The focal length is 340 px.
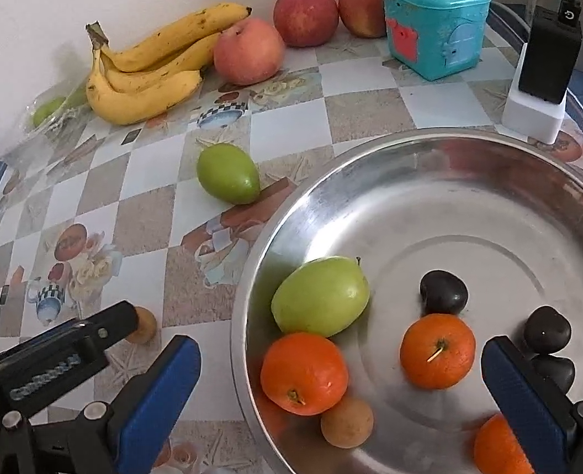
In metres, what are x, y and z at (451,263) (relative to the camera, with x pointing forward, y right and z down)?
(0.185, 0.095, 0.016)

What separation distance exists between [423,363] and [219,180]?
17.0 centimetres

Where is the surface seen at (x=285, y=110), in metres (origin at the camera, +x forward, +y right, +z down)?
(0.289, -0.007, -0.112)

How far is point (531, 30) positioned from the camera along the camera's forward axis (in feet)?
0.506

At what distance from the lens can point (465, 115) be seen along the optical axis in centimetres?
24.0

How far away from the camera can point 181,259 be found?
0.783 ft

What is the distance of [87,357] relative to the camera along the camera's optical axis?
111 mm

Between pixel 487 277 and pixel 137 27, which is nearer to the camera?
pixel 487 277

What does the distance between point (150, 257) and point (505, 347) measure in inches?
9.43

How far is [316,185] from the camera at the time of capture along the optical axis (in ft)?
0.646

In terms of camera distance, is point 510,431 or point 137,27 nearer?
point 510,431

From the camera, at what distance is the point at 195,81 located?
0.324 meters

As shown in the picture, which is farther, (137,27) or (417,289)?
(137,27)

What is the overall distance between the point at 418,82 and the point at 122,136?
32.1cm

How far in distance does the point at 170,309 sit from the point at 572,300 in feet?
0.853

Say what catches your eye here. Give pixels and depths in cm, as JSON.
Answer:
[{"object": "white block", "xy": [533, 114], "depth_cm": 19.8}, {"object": "black adapter", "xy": [550, 49], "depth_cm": 15.4}, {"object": "turquoise toy box", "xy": [434, 23], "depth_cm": 21.6}]

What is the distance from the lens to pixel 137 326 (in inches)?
7.20

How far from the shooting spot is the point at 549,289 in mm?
157
